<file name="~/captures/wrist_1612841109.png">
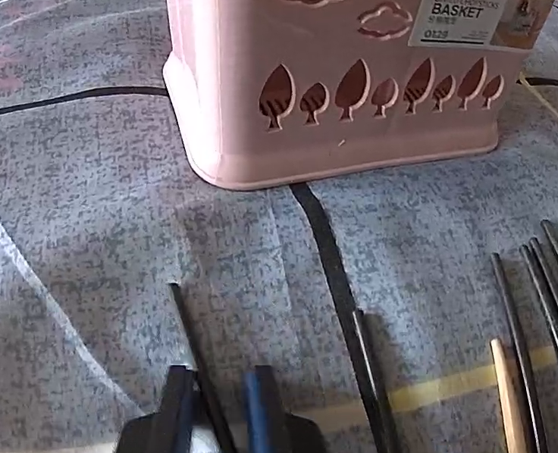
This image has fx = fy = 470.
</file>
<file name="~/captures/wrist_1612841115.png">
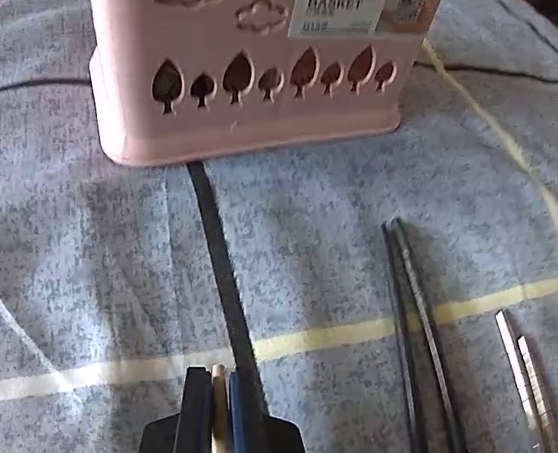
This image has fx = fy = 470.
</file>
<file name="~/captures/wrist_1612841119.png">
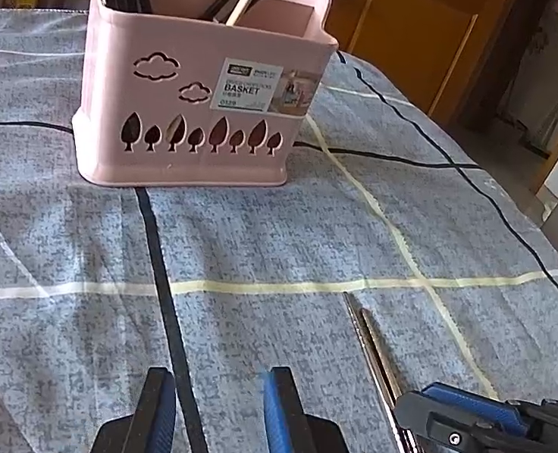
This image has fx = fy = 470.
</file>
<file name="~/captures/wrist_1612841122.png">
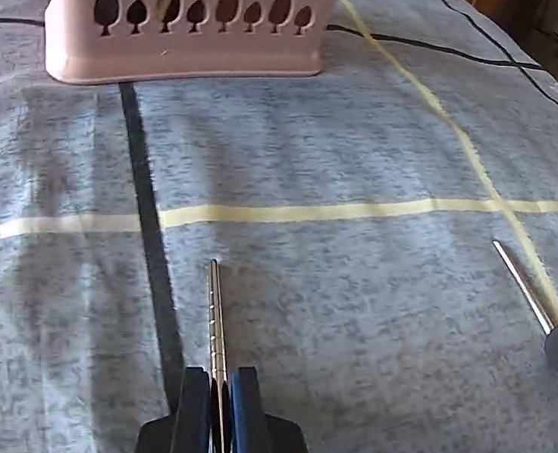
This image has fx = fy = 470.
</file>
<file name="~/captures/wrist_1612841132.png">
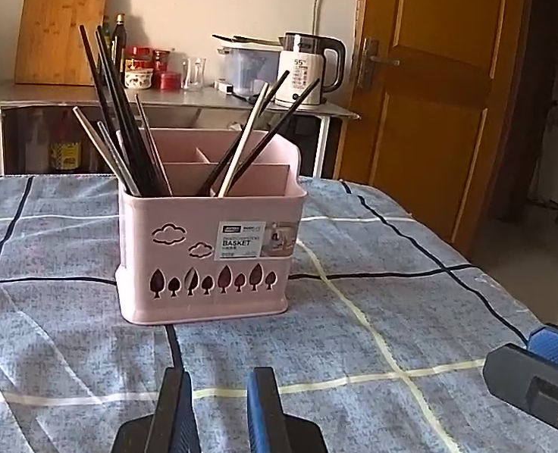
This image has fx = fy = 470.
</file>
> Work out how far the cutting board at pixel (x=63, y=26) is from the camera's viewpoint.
Approximately 142.9 cm
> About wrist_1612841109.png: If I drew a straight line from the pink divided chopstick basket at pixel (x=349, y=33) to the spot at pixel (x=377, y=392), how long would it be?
Approximately 10.8 cm
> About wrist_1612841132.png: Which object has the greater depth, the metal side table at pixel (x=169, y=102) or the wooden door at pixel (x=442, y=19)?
The wooden door
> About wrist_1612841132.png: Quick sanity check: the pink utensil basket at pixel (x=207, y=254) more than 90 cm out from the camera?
No
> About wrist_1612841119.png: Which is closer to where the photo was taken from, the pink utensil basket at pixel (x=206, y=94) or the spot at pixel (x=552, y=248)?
The pink utensil basket at pixel (x=206, y=94)
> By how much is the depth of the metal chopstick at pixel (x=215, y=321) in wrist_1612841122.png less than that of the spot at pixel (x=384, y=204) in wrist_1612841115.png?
5.6 cm
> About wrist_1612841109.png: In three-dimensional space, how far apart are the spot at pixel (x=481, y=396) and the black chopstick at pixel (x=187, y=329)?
Approximately 9.2 cm
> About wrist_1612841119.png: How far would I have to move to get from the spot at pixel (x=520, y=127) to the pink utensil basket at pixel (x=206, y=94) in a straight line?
Approximately 377.6 cm
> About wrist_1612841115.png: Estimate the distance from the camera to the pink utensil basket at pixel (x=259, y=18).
Approximately 15.5 cm
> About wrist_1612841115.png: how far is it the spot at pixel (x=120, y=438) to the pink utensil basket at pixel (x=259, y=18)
Approximately 14.6 cm
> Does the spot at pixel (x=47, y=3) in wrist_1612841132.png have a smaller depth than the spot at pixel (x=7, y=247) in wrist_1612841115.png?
No
